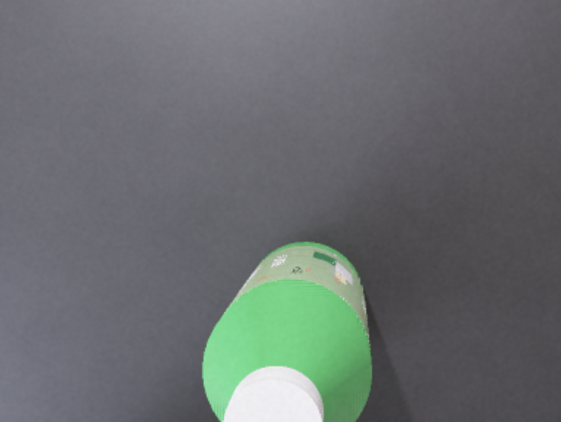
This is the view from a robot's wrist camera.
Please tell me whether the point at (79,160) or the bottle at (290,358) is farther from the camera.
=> The point at (79,160)
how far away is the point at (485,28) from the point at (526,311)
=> 6.0 inches
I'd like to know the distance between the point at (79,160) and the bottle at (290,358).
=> 8.2 inches
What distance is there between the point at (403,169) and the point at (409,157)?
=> 0.3 inches
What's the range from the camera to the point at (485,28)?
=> 14.8 inches
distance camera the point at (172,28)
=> 15.3 inches
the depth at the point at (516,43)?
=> 14.7 inches
